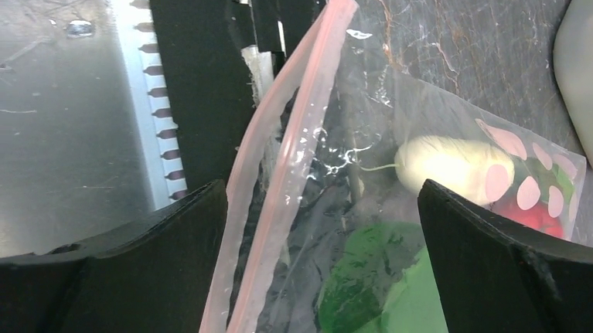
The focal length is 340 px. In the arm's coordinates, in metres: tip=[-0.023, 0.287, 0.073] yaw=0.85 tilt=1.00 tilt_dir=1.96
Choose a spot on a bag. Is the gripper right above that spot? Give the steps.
Bag: pixel (383, 132)
Spot straight below the gripper: (262, 173)
Error right in the image ≈ 0.104 m
Error up in the image ≈ 0.027 m
Image right, in the arm's axes = (cos(yaw), sin(yaw)) = (cos(0.85), sin(0.85)) = (0.660, 0.751)
Image up, in the arm's axes = (-sin(yaw), cos(yaw)) = (-0.751, 0.660)
Move = error right × image right + error up × image up = 0.104 × (0.660, 0.751) + 0.027 × (-0.751, 0.660) = (0.048, 0.096) m
Goal = tip + move = (-0.023, 0.287) + (0.048, 0.096) = (0.025, 0.383) m
Length of the move = √(0.048² + 0.096²) = 0.107 m
Lined up (within 0.02 m)? 0.107 ≥ 0.02, so no
